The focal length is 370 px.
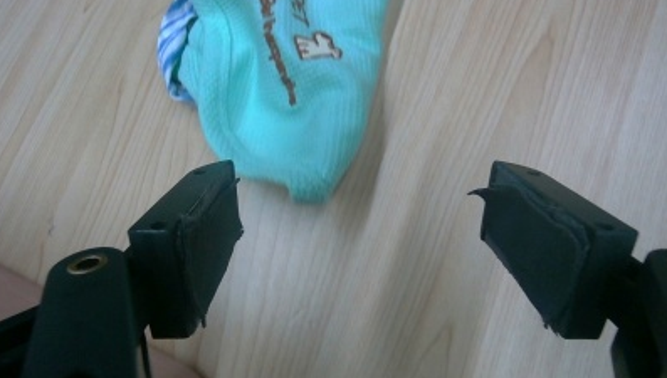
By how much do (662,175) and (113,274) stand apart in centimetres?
19.3

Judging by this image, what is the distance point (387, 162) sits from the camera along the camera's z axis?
0.176 metres

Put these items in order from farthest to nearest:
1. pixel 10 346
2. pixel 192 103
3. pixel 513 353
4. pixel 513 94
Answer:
pixel 192 103 > pixel 513 94 > pixel 513 353 > pixel 10 346

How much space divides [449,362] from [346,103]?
0.389 ft

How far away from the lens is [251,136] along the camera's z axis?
0.189m

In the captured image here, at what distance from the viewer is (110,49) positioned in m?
0.245

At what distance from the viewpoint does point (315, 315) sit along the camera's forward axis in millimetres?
168

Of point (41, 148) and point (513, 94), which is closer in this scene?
point (513, 94)

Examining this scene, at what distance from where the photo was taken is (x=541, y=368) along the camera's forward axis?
0.466 feet

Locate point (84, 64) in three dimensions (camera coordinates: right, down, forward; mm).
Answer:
(-170, -85, 248)

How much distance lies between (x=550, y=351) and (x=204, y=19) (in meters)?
0.237

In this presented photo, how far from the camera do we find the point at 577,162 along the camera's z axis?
0.510ft

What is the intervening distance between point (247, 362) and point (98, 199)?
0.133 metres

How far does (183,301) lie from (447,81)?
15.4cm

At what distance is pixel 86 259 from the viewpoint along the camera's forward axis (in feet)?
0.235

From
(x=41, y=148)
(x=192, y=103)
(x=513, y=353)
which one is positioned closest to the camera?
(x=513, y=353)

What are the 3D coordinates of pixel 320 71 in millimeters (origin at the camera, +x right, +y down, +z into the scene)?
(-6, -54, 168)

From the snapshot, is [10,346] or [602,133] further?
[602,133]

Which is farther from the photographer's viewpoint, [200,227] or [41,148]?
[41,148]

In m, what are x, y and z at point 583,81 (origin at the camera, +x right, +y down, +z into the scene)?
(0.113, -0.048, 0.162)

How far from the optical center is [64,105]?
0.800ft

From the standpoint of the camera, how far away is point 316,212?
179mm

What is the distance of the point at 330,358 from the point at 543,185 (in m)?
0.120
